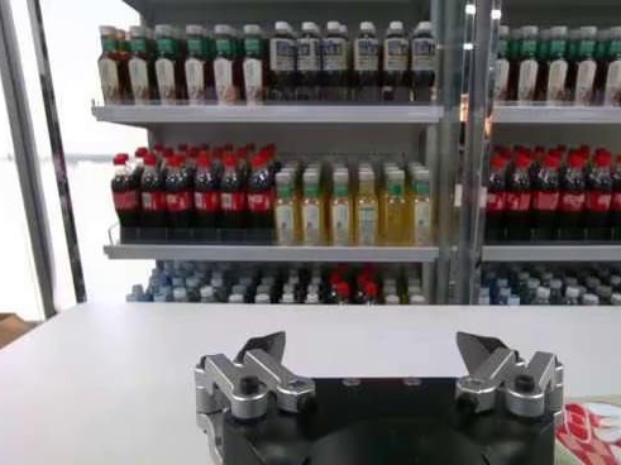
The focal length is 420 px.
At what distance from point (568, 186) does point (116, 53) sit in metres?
1.207

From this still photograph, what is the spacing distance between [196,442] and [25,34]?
2.030 metres

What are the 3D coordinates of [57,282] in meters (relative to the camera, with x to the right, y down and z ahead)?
(-1.173, 0.234, 2.044)

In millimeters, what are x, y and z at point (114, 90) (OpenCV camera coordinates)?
(-496, -362, 1111)

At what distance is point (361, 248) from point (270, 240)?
24.9 cm

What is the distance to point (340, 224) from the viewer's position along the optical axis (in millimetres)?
1107

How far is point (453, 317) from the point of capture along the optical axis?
20.92 inches

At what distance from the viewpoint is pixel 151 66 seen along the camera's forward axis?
3.639ft

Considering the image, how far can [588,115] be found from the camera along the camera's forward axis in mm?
992

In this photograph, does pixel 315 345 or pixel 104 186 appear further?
pixel 104 186

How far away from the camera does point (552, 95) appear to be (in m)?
1.021

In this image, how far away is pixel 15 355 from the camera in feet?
1.569

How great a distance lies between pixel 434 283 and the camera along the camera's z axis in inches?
46.44

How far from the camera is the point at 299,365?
0.440 m

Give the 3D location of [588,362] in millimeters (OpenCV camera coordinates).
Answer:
(301, 140, 422)

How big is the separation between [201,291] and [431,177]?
0.701 metres

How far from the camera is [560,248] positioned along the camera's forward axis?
1039 millimetres

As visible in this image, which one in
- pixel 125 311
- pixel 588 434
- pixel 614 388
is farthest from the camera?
pixel 125 311

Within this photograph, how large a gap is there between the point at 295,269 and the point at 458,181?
620 millimetres

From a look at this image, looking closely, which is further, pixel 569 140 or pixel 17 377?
pixel 569 140

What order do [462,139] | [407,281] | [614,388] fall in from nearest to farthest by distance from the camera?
1. [614,388]
2. [462,139]
3. [407,281]

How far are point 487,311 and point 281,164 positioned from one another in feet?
2.751

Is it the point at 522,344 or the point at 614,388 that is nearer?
the point at 614,388
